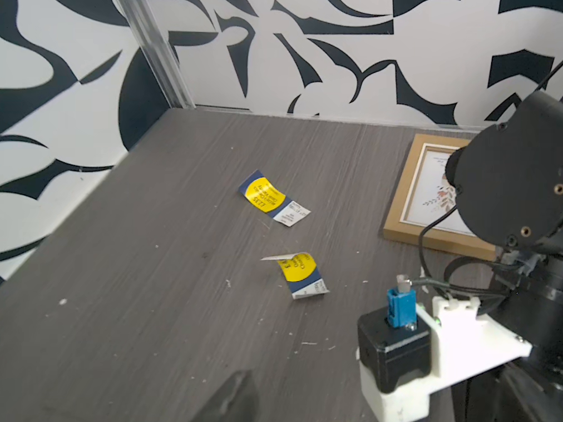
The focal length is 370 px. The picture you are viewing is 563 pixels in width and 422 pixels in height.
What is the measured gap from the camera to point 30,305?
0.577 meters

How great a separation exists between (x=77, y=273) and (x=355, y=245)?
0.381 metres

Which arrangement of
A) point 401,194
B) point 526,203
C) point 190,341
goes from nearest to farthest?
point 526,203 < point 190,341 < point 401,194

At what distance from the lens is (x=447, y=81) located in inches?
23.86

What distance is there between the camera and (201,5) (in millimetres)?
705

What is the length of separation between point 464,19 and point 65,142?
2.183 feet

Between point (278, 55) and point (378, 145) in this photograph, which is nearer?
point (378, 145)

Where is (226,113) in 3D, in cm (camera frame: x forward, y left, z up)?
(78.4, 10.3, 18.5)

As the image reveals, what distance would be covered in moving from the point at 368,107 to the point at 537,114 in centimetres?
59.5

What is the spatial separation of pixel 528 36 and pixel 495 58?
0.058 meters

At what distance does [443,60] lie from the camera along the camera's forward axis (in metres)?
0.584

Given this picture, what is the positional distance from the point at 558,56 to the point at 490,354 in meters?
0.546

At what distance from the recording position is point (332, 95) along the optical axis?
2.384 feet

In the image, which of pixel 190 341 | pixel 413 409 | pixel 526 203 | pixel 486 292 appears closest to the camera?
pixel 526 203

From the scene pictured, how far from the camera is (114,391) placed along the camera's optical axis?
18.35 inches

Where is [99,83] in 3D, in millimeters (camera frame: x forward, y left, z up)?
(730, 303, 211)

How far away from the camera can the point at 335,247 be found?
1.660 feet

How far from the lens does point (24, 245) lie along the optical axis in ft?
2.169

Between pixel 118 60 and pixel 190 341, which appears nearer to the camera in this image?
pixel 190 341

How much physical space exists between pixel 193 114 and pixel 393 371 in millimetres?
713

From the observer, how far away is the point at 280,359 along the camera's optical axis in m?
0.432

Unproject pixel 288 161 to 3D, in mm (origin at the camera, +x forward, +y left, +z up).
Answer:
(644, -16, 80)

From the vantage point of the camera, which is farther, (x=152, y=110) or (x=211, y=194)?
(x=152, y=110)
